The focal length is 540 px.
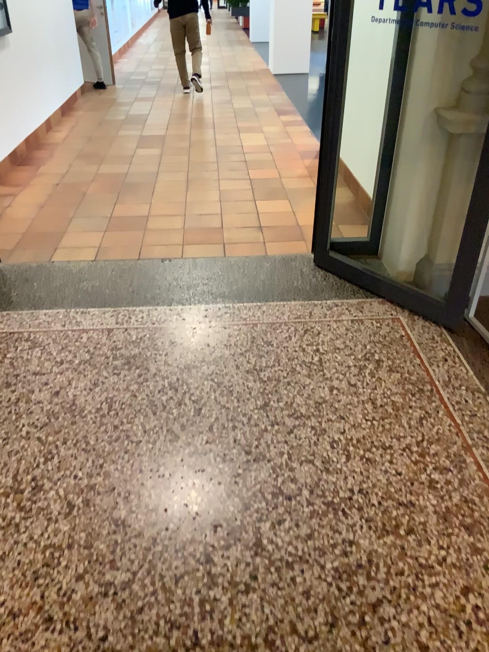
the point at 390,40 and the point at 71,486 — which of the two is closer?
the point at 71,486

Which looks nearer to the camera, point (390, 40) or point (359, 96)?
point (390, 40)

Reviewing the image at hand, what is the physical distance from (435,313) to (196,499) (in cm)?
147

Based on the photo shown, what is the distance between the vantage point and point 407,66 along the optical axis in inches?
97.0

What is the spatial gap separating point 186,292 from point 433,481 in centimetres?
154

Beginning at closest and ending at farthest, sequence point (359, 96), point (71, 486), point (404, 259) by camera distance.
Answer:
point (71, 486), point (404, 259), point (359, 96)

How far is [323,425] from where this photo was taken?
6.53ft

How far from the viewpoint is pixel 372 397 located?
212 centimetres

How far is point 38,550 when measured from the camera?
156 cm

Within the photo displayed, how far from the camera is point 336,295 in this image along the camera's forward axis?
279cm

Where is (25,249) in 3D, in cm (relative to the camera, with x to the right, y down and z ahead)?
(-132, -42, 328)

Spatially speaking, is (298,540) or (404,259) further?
(404,259)

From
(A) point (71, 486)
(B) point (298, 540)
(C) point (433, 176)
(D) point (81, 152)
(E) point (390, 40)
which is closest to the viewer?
(B) point (298, 540)

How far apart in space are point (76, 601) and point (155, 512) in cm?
33

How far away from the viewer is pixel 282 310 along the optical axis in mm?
2662

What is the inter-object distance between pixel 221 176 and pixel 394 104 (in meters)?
2.05

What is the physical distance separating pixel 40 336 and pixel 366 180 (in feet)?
7.64

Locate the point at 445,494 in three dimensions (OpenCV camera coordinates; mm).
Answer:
(645, 559, 1729)

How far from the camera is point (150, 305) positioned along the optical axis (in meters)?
2.71

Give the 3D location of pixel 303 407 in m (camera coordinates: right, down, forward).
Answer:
(0.23, 0.34, 2.07)

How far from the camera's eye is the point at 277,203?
3.89 metres

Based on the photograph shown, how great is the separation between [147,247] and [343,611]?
7.77 ft

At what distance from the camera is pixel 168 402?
210 cm
